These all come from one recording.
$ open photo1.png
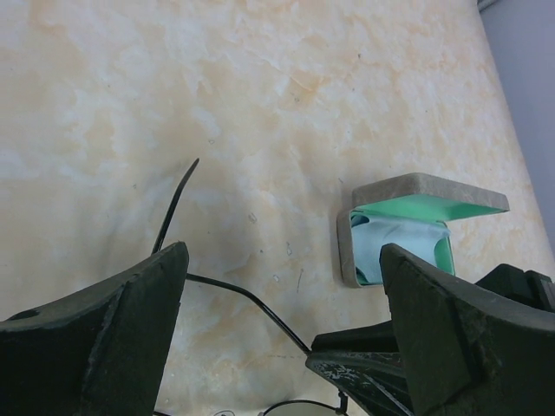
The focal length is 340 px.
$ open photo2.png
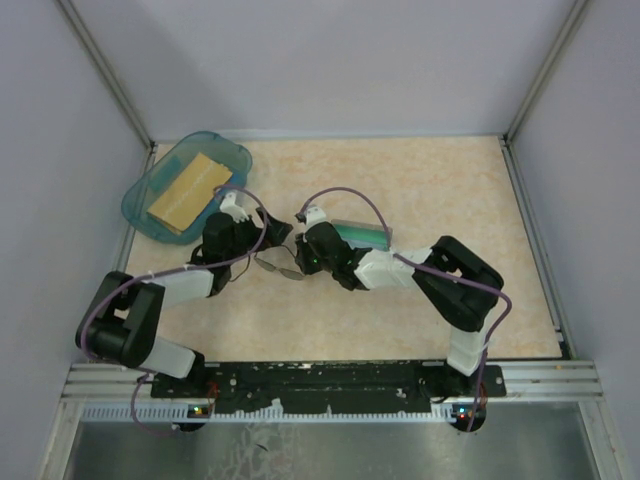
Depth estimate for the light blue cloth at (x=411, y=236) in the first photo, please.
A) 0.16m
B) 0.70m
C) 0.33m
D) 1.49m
C
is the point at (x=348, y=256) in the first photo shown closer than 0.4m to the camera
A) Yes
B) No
A
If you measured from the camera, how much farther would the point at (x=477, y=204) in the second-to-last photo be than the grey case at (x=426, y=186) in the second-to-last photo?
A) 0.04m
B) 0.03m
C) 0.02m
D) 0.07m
A
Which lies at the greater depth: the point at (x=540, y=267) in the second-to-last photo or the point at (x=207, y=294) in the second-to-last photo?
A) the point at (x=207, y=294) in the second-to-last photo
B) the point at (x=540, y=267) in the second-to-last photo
B
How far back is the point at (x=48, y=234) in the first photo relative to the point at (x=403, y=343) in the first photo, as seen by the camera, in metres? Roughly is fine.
0.05m
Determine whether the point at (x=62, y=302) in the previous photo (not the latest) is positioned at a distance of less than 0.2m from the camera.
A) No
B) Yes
B
